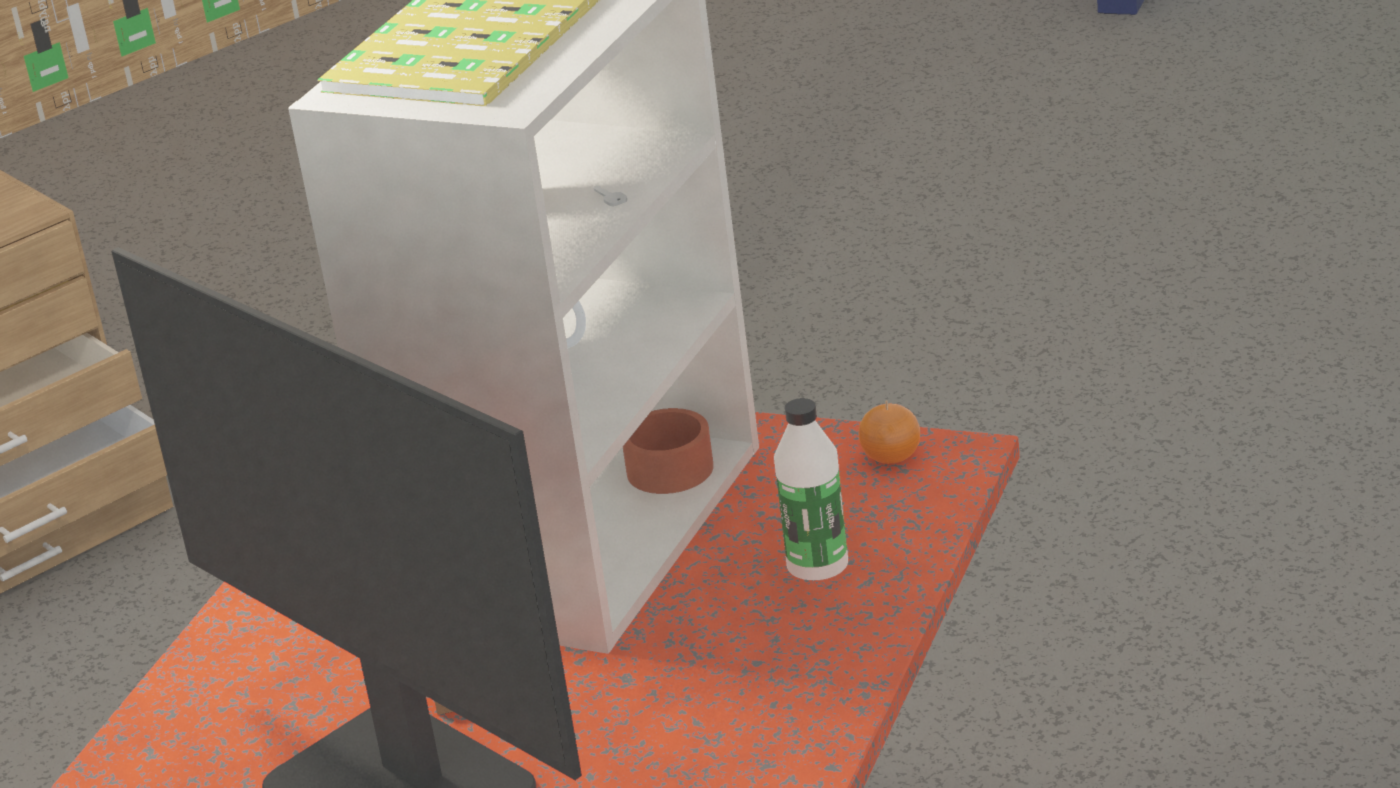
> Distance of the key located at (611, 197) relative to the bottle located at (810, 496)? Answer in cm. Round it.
35 cm.
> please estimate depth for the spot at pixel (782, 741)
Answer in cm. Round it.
252 cm.
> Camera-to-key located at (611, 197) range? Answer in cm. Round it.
266 cm.
